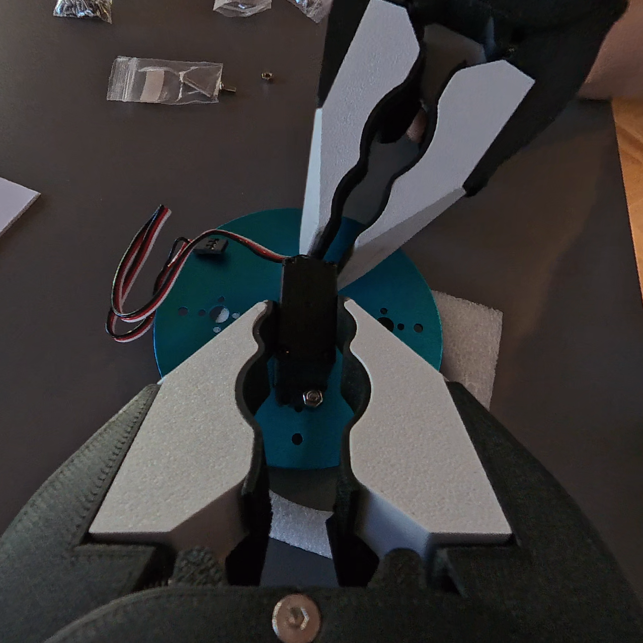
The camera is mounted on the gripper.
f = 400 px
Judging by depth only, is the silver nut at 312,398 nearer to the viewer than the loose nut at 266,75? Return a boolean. True
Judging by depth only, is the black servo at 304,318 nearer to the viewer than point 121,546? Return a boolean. False
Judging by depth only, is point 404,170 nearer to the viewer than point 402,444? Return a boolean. False
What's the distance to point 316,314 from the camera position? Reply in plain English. By my estimate, point 316,314 is 13.6 centimetres from the camera.
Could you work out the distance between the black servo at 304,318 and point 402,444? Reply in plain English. The direct distance between the black servo at 304,318 and point 402,444 works out to 6.6 centimetres.
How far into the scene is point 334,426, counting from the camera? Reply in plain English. Point 334,426 lies at roughly 15.1 centimetres from the camera.
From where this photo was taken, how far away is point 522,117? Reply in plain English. From the viewpoint of this photo, point 522,117 is 14.5 centimetres away.
